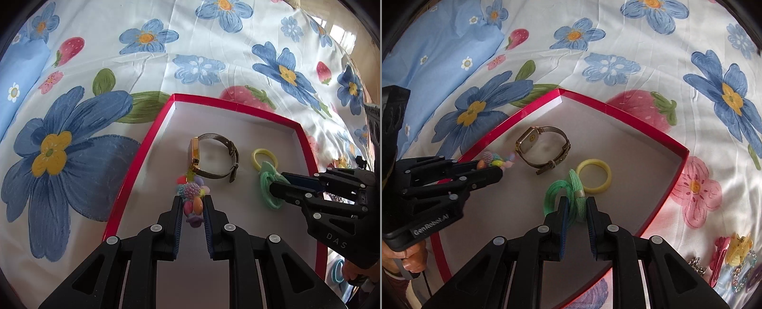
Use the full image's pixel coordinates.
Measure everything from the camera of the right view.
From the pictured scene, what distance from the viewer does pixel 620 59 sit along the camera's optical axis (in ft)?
0.76

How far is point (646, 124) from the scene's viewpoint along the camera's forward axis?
5.69 inches

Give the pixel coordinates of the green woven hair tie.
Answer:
(569, 197)

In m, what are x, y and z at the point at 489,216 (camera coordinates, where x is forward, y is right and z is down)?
(0.139, -0.097, 0.062)

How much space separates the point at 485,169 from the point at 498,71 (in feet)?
1.17

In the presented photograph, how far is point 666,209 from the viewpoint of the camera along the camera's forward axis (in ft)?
0.38

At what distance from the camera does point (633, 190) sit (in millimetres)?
131

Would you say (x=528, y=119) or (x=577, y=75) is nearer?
(x=528, y=119)

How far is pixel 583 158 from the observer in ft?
0.53

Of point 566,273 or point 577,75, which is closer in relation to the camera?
point 566,273

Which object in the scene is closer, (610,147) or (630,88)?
(610,147)

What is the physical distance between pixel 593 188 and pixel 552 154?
6.5 centimetres

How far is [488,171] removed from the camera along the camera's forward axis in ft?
0.42

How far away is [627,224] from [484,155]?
0.536 feet

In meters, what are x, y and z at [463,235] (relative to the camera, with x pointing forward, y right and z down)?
(0.128, -0.140, 0.092)

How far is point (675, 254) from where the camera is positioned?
0.161 feet

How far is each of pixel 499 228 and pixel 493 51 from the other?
0.61 metres

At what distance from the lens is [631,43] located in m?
0.24
